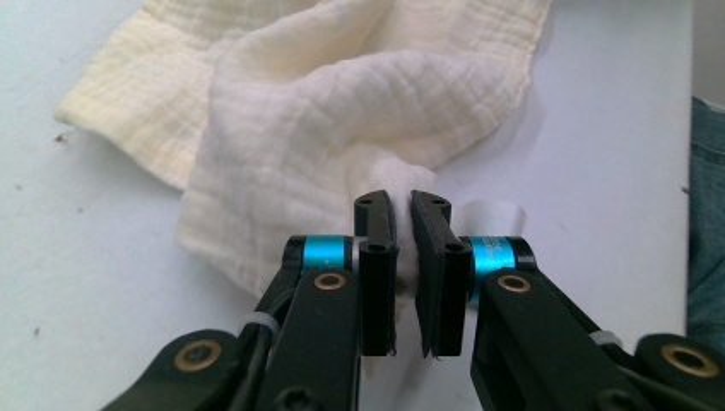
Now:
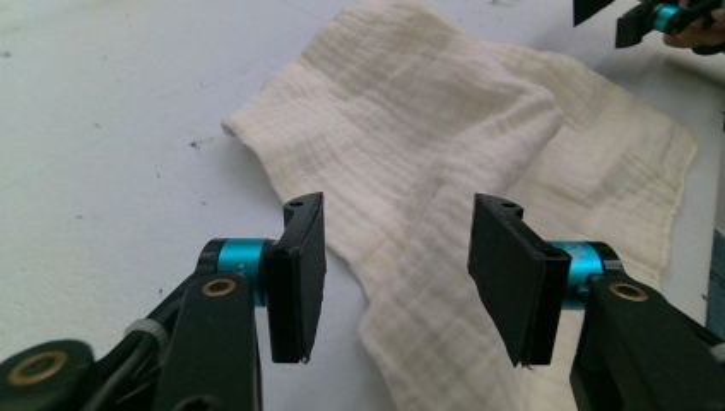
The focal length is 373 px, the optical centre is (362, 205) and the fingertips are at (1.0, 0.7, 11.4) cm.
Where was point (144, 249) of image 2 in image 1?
[11, 283]
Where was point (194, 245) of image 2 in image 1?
[76, 265]
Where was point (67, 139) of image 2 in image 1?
out of view
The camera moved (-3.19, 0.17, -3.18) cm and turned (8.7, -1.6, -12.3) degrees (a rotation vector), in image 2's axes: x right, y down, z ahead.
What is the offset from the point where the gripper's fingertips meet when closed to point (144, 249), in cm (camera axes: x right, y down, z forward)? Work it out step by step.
In image 1: (11, 283)
Lens distortion: small
With the camera's turn undone = (11, 283) rotated by (-8.7, 1.6, 12.3) degrees = (6, 264)
Disparity in x = 6 - 144 = -138 px
Pixels from centre = 6 - 362 = -356 px
Depth = (focal length * move right - pixels from centre * move ahead) / disparity = (373 * (-3.19) - (-356) * (-3.18)) / (-138) = (-1189.87 - 1132.08) / (-138) = -2321.95 / (-138) = 16.8 cm
Right of the camera = (x - centre x) * depth / focal length = (144 - 362) * 16.8 / 373 = -9.8 cm
Down from the camera = (y - centre y) * depth / focal length = (249 - 205) * 16.8 / 373 = 2.0 cm
From the fingertips = (right, down, depth) - fingertips = (-9.8, 2.0, 16.8) - (1.0, 0.7, 11.4) = (-10.8, 1.3, 5.4) cm
Between the fingers? no
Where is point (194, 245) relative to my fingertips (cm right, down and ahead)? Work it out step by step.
In image 1: (76, 265)
Lens distortion: small
With the camera's turn undone = (76, 265) rotated by (-8.7, 1.6, 12.3) degrees = (74, 260)
Disparity in x = 74 - 194 = -120 px
Pixels from centre = 74 - 362 = -288 px
Depth = (focal length * move right - pixels from centre * move ahead) / disparity = (373 * (-3.19) - (-288) * (-3.18)) / (-120) = (-1189.87 - 915.84) / (-120) = -2105.71 / (-120) = 17.5 cm
Right of the camera = (x - centre x) * depth / focal length = (194 - 362) * 17.5 / 373 = -7.9 cm
Down from the camera = (y - centre y) * depth / focal length = (245 - 205) * 17.5 / 373 = 1.9 cm
From the fingertips = (right, down, depth) - fingertips = (-7.9, 1.9, 17.5) - (1.0, 0.7, 11.4) = (-8.9, 1.2, 6.1) cm
Between the fingers? no
